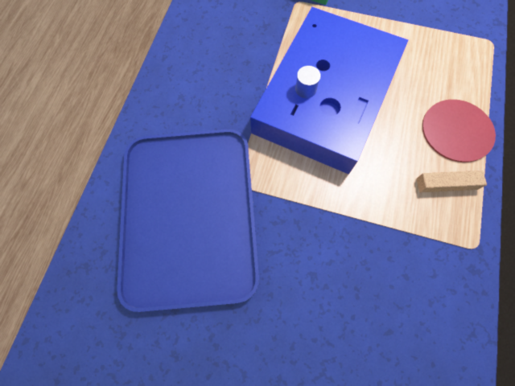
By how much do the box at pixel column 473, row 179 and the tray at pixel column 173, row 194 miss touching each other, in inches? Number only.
8.7
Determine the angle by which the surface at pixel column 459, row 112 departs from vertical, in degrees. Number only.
90
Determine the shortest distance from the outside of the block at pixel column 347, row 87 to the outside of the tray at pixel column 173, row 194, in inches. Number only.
0.5
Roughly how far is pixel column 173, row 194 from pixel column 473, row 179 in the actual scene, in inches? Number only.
15.3
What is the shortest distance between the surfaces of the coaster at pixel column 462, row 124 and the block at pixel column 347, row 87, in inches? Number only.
2.6
